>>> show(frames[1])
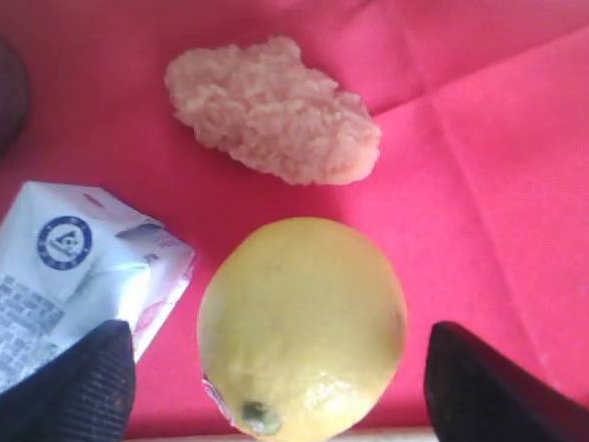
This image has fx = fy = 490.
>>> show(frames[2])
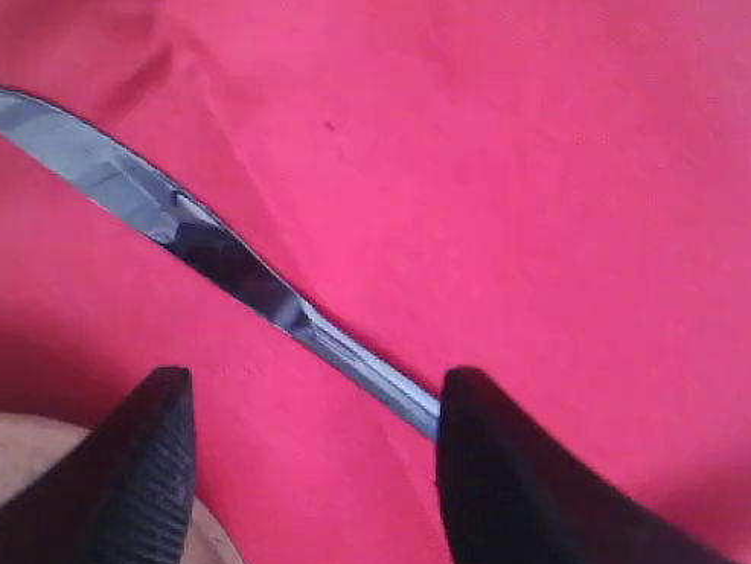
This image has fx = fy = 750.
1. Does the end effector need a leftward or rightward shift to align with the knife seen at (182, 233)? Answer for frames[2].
left
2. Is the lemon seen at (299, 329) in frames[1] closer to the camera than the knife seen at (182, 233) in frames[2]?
yes
